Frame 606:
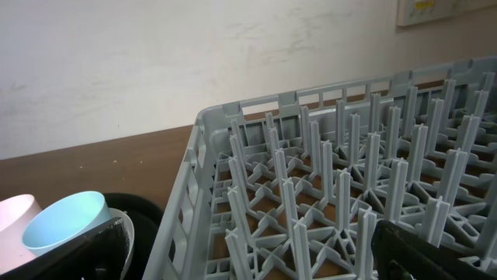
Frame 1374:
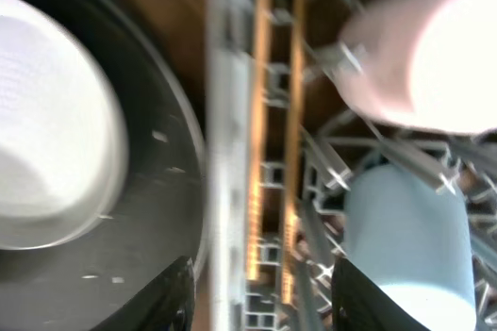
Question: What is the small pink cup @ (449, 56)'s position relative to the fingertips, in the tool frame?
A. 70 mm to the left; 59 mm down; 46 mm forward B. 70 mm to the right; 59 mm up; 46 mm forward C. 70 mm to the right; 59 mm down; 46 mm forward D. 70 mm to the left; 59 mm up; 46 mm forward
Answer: B. 70 mm to the right; 59 mm up; 46 mm forward

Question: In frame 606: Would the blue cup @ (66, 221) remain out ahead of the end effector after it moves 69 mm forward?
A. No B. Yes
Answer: B. Yes

